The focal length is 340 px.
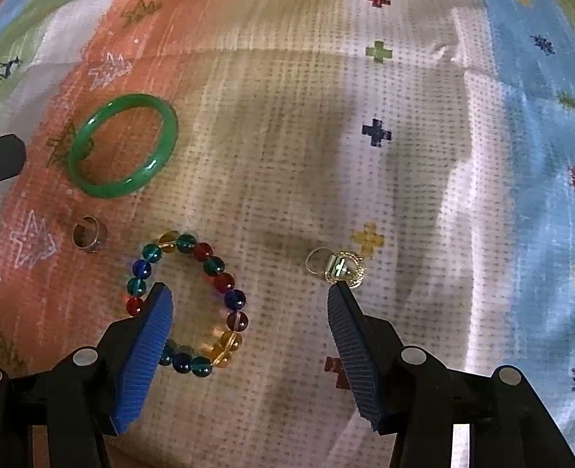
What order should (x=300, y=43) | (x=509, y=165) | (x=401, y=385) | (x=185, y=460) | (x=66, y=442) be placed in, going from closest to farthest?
(x=66, y=442), (x=401, y=385), (x=185, y=460), (x=509, y=165), (x=300, y=43)

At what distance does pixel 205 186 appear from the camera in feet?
0.560

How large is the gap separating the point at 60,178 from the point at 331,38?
0.194m

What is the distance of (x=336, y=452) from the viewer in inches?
5.05

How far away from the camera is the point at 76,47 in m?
0.217

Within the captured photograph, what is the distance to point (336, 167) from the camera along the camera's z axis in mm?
166

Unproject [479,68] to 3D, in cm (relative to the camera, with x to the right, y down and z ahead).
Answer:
(12.4, -10.0, 17.2)

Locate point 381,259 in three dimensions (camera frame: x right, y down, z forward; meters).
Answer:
(0.043, 0.012, 0.153)

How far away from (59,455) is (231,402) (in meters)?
0.105

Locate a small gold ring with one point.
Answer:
(340,267)

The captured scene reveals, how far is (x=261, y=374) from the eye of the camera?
5.64 inches

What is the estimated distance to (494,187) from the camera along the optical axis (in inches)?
6.13

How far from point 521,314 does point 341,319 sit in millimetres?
105

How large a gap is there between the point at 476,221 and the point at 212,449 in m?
0.166

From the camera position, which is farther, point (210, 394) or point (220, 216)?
point (220, 216)

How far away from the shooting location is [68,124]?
0.193 metres

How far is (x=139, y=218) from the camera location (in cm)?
16.8

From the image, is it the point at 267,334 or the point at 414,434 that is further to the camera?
the point at 267,334
